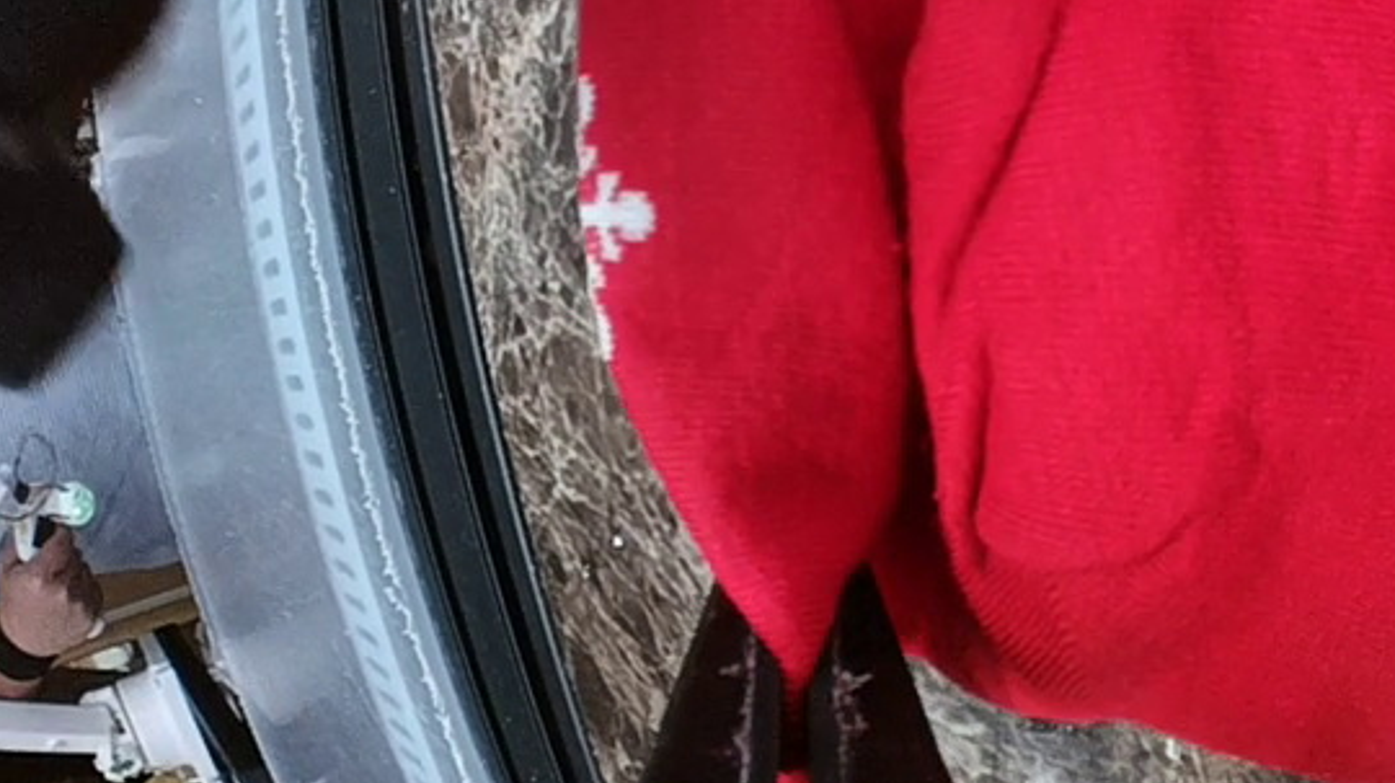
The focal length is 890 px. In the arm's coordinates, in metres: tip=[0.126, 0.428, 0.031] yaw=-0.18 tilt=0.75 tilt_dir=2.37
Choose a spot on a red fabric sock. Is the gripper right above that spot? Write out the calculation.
Red fabric sock: pixel (1230, 143)
Spot straight below the gripper: (912, 523)
Gap right in the image ≈ 0.033 m
Gap up in the image ≈ 0.044 m
Image right, in the arm's axes = (cos(yaw), sin(yaw)) = (cos(-0.18), sin(-0.18)) = (0.984, -0.179)
Image up, in the arm's axes = (-sin(yaw), cos(yaw)) = (0.179, 0.984)
Move = gap right × image right + gap up × image up = 0.033 × (0.984, -0.179) + 0.044 × (0.179, 0.984) = (0.040, 0.037) m
Target = tip + move = (0.126, 0.428) + (0.040, 0.037) = (0.166, 0.465) m
Distance to move = √(0.040² + 0.037²) = 0.054 m
Lined up (within 0.02 m)? 0.054 ≥ 0.02, so no
